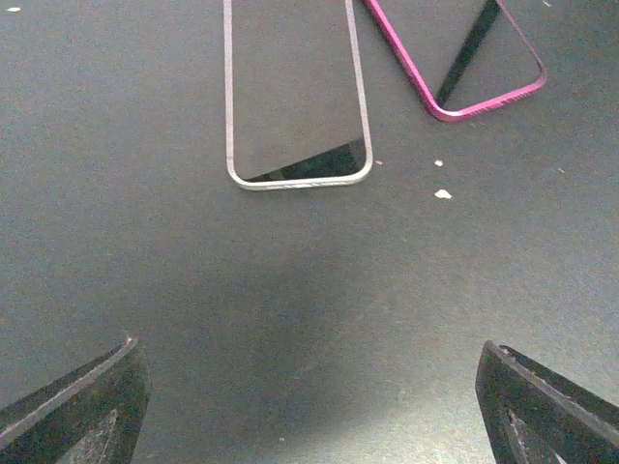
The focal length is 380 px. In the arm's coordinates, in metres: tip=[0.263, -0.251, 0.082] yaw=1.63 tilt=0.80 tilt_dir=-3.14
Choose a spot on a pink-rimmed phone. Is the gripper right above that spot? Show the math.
Pink-rimmed phone: at (476, 65)
Spot straight below the gripper: (303, 368)
Gap right in the picture ≈ 0.095 m
Gap up in the picture ≈ 0.162 m
Picture right, in the arm's axes = (cos(yaw), sin(yaw)) = (cos(1.63), sin(1.63)) = (-0.059, 0.998)
Picture up, in the arm's axes = (-sin(yaw), cos(yaw)) = (-0.998, -0.059)
Move = gap right × picture right + gap up × picture up = 0.095 × (-0.059, 0.998) + 0.162 × (-0.998, -0.059) = (-0.167, 0.085) m
Goal = tip + move = (0.263, -0.251) + (-0.167, 0.085) = (0.096, -0.166) m
Distance to move = √((-0.167)² + 0.085²) = 0.187 m
Lined up (within 0.02 m)? 0.187 ≥ 0.02, so no
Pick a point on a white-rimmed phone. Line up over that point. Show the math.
White-rimmed phone: at (297, 128)
Spot straight below the gripper: (303, 368)
Gap right in the picture ≈ -0.006 m
Gap up in the picture ≈ 0.122 m
Picture right, in the arm's axes = (cos(yaw), sin(yaw)) = (cos(1.63), sin(1.63)) = (-0.059, 0.998)
Picture up, in the arm's axes = (-sin(yaw), cos(yaw)) = (-0.998, -0.059)
Move = gap right × picture right + gap up × picture up = -0.006 × (-0.059, 0.998) + 0.122 × (-0.998, -0.059) = (-0.121, -0.013) m
Goal = tip + move = (0.263, -0.251) + (-0.121, -0.013) = (0.142, -0.264) m
Distance to move = √((-0.121)² + (-0.013)²) = 0.122 m
Already lined up (within 0.02 m)? 0.122 ≥ 0.02, so no
